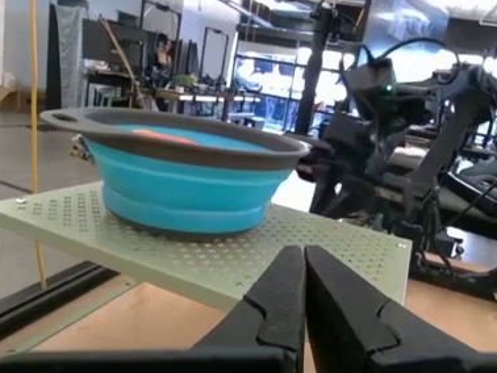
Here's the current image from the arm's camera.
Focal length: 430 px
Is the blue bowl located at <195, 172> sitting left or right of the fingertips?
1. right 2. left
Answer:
2.
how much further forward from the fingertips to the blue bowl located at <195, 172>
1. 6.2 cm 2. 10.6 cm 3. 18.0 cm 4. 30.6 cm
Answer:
3.
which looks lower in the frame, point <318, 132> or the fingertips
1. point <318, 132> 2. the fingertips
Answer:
2.
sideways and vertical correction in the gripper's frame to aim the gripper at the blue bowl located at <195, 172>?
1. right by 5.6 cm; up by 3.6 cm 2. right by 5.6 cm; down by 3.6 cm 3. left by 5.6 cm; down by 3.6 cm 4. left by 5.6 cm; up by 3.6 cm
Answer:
3.
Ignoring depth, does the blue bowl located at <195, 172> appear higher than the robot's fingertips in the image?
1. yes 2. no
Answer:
1.
